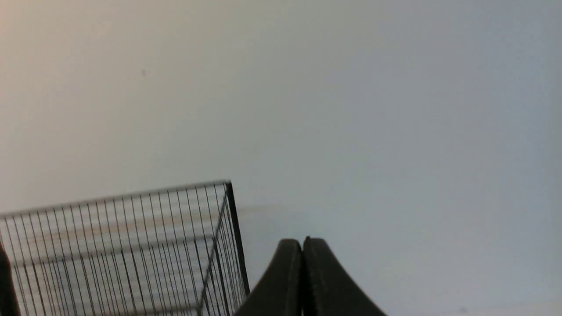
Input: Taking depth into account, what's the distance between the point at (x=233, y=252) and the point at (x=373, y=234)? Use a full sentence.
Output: The straight-line distance between the point at (x=233, y=252) and the point at (x=373, y=234) is 0.203 meters.
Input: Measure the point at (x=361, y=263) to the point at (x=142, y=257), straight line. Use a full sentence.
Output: The distance of the point at (x=361, y=263) from the point at (x=142, y=257) is about 0.333 meters.
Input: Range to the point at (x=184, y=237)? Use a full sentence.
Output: From the lens, the point at (x=184, y=237) is about 0.605 meters away.
